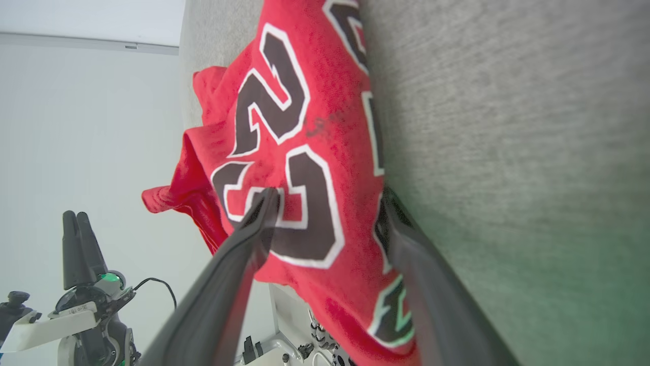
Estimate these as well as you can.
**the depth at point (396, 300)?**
It's about 88 millimetres away.

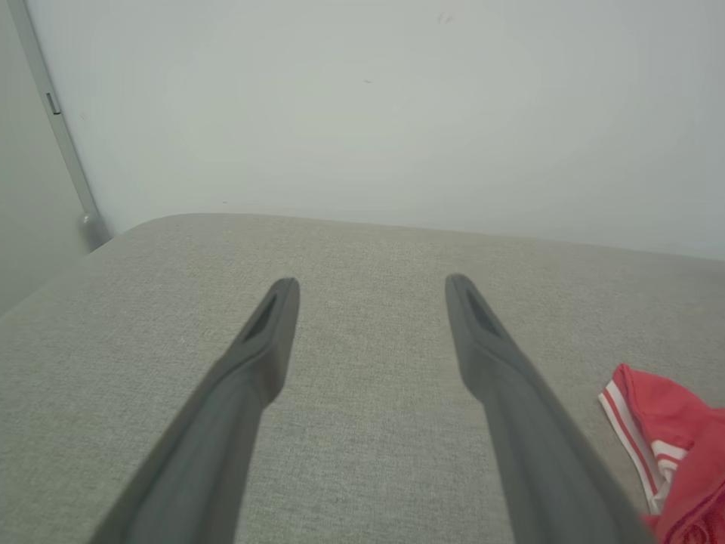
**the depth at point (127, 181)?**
It's about 747 millimetres away.

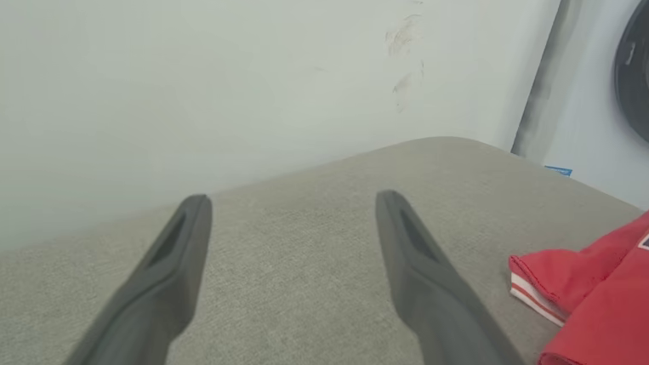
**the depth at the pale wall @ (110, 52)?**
It's about 457 millimetres away.

